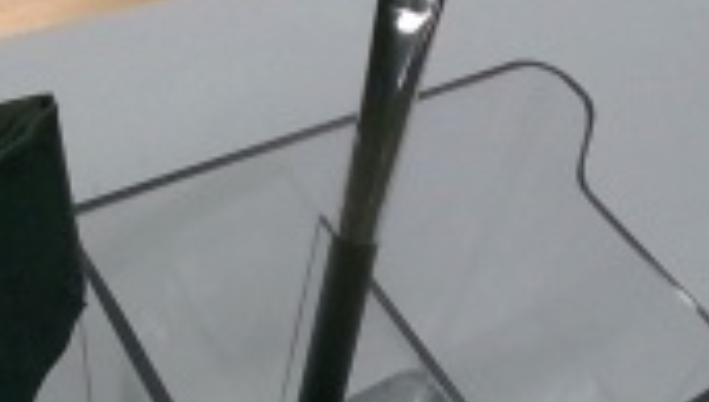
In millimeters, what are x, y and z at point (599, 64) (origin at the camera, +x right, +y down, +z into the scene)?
(91, -50, 333)

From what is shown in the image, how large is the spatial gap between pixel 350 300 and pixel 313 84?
0.168m

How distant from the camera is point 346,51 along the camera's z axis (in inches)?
12.32

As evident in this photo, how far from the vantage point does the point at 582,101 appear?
0.494ft

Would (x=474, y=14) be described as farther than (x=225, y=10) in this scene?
Yes

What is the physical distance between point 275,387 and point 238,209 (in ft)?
0.212

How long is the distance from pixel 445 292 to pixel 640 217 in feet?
0.383

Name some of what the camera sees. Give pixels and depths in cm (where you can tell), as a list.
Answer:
- clear organizer [619,271]
- brush [362,238]: 13.7 cm

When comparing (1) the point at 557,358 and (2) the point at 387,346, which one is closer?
(2) the point at 387,346

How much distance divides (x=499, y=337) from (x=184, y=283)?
0.075 m

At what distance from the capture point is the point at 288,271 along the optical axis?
0.516 ft

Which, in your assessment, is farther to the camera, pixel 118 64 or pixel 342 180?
pixel 118 64

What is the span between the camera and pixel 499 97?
6.09 inches

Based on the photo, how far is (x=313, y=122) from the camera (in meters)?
0.286

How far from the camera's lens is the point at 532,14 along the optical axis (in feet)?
1.138

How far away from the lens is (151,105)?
0.918 feet

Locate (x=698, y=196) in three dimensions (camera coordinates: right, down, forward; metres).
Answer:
(0.113, -0.001, 0.293)

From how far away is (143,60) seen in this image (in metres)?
0.293
